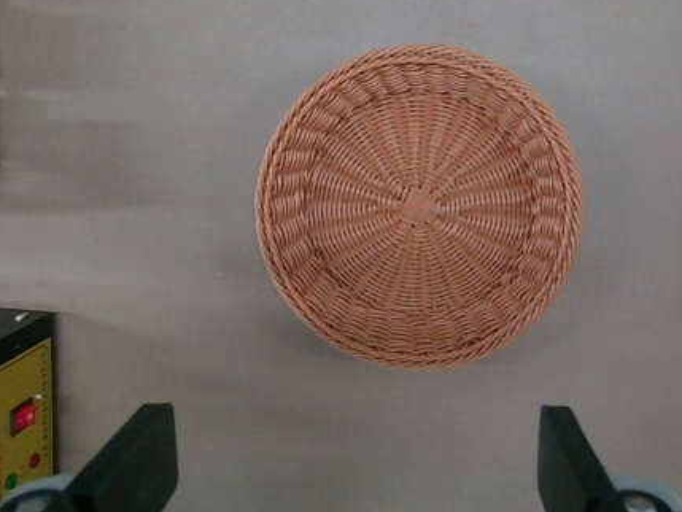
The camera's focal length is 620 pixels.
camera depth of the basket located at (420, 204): 597 millimetres
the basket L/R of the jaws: right
